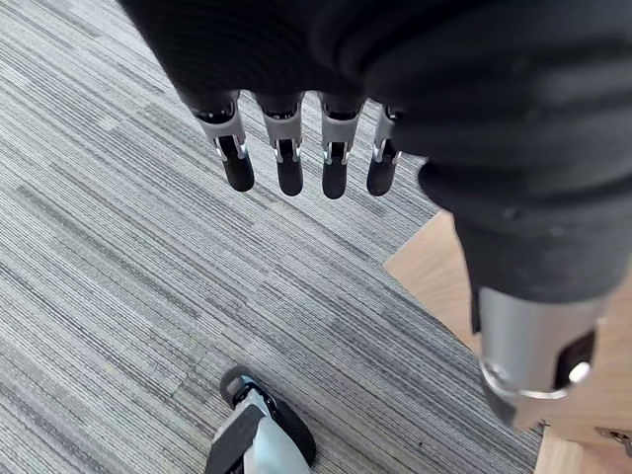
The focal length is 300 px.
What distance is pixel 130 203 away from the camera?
0.587 metres

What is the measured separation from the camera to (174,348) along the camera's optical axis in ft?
1.633

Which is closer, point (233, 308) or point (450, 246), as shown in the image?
point (450, 246)

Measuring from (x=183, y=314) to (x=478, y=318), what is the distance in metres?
0.542

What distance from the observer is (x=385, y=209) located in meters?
0.698

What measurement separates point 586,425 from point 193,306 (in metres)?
0.656

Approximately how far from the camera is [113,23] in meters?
0.786

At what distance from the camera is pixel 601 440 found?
0.445 meters

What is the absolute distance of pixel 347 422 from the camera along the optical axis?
1.639 ft

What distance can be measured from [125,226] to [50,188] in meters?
0.164

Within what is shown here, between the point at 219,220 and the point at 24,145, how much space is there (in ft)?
1.366

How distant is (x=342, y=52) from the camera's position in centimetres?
5.3

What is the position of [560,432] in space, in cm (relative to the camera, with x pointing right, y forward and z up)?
(40.0, 50.9, -31.7)

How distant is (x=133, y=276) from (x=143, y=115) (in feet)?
1.274

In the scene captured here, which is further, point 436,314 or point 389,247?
point 389,247

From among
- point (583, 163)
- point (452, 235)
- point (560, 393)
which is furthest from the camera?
point (452, 235)

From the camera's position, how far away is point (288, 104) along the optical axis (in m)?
0.117

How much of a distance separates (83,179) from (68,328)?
29.2 cm

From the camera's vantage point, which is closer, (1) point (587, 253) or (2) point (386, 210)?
(1) point (587, 253)

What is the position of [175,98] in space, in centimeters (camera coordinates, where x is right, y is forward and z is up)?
(-35.8, 71.9, 35.2)

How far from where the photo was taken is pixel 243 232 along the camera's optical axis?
1.992ft

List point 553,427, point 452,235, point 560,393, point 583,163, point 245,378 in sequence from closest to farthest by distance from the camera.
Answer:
point 583,163, point 560,393, point 452,235, point 245,378, point 553,427

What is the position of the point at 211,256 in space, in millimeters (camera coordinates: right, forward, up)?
(-217, 574, -20)
